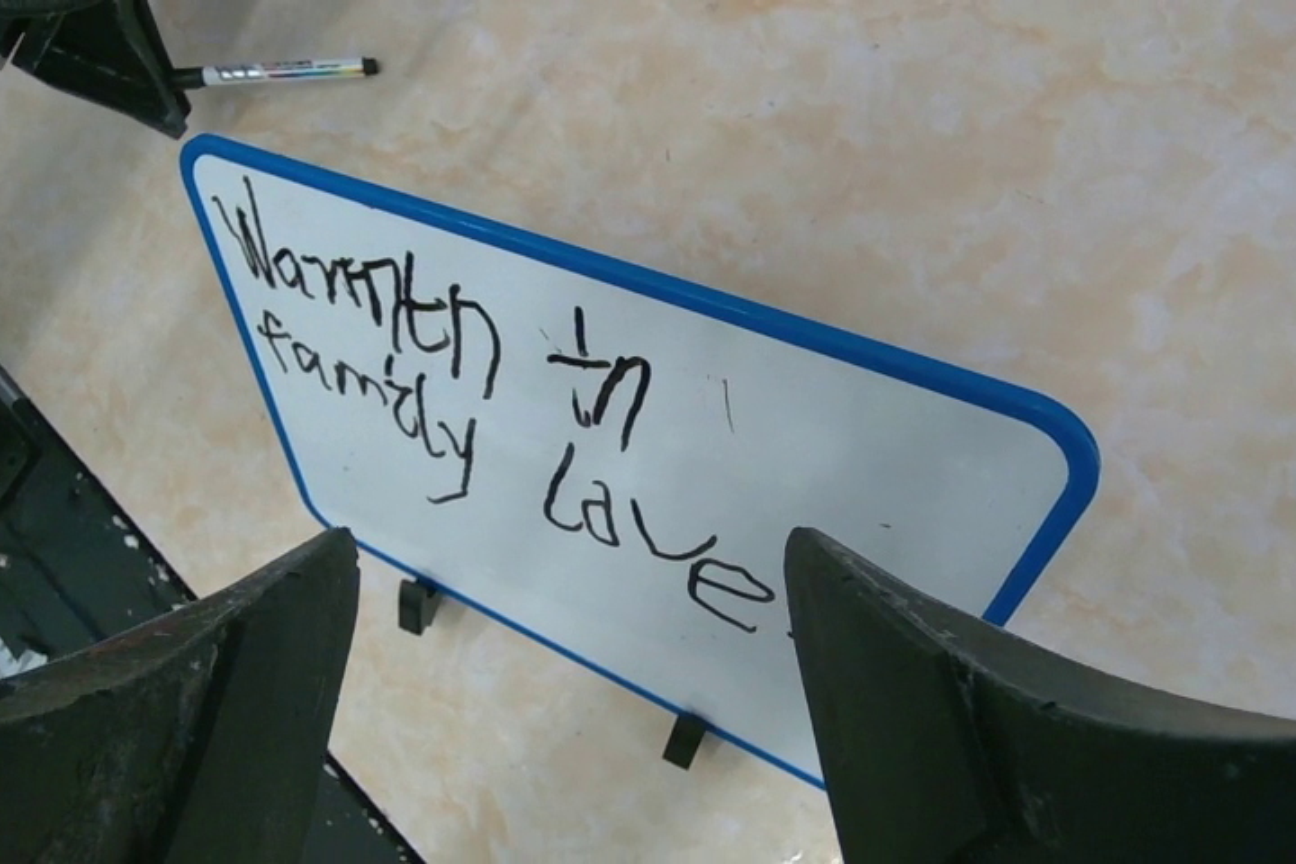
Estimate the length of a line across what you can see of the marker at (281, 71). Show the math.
Real size ≈ 12.0 cm
Edge pixels: (173, 79), (378, 65)
Size in the image = √((378 - 173)² + (79 - 65)²) = 205 px
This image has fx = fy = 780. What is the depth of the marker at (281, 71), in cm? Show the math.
Depth = focal length · real size / size in the image = 780 · 12.0 / 205 = 45.7 cm
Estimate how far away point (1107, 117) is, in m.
0.34
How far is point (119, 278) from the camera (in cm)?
50.8
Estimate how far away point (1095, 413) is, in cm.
32.6
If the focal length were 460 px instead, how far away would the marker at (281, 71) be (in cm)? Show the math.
Depth = focal length · real size / size in the image = 460 · 12.0 / 205 = 26.9 cm
